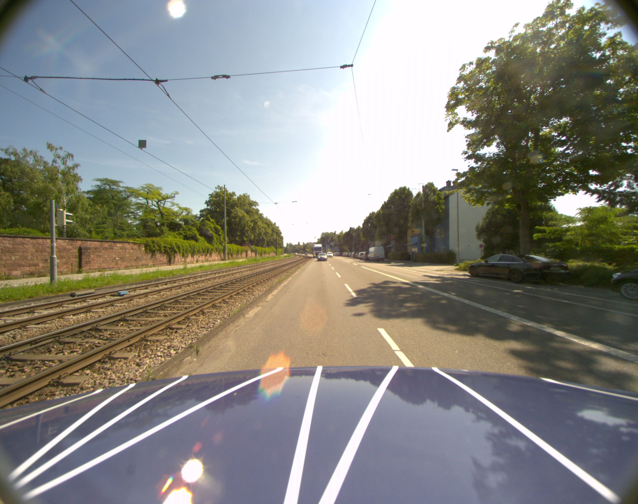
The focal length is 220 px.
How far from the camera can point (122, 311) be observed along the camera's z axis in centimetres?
657

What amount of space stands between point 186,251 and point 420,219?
1195 inches

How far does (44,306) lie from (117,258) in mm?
10901

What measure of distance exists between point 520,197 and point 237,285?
18203 mm

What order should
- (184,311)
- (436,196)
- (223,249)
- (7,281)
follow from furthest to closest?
(223,249) > (436,196) > (7,281) > (184,311)

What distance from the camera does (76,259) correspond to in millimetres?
13279

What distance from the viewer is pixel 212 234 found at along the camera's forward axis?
29849 mm

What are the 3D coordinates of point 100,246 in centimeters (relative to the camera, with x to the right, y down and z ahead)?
(-1446, -50, 1473)

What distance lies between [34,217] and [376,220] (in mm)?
53436

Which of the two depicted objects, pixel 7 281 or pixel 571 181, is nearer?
pixel 7 281

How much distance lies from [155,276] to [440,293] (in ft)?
45.5

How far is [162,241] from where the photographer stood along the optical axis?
2025 cm

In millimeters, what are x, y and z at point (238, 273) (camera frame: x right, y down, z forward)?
(-6157, 1404, 16870)

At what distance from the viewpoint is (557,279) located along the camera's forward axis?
10.1 m

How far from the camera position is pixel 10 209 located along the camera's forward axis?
2629 centimetres

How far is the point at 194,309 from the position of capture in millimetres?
6796

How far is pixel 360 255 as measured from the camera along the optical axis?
55.3 meters

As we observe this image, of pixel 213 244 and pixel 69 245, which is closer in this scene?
pixel 69 245

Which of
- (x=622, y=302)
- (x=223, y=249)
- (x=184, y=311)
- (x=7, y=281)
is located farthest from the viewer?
(x=223, y=249)

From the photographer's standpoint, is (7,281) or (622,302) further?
(7,281)

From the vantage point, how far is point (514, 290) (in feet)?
31.7

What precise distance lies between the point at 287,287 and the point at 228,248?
28319 mm

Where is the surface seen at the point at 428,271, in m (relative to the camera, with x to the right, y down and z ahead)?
(9.12, 1.45, 18.79)
